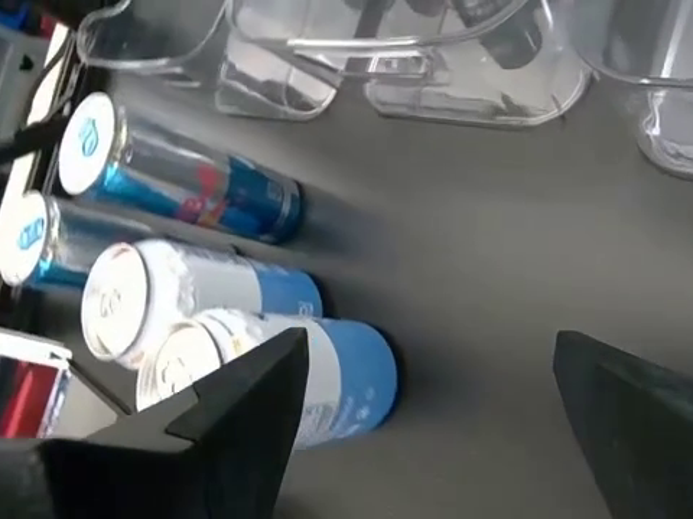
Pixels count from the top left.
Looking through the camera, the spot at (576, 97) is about 23.2cm away.
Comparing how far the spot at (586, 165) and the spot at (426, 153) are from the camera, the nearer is the spot at (586, 165).
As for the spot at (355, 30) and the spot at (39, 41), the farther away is the spot at (39, 41).
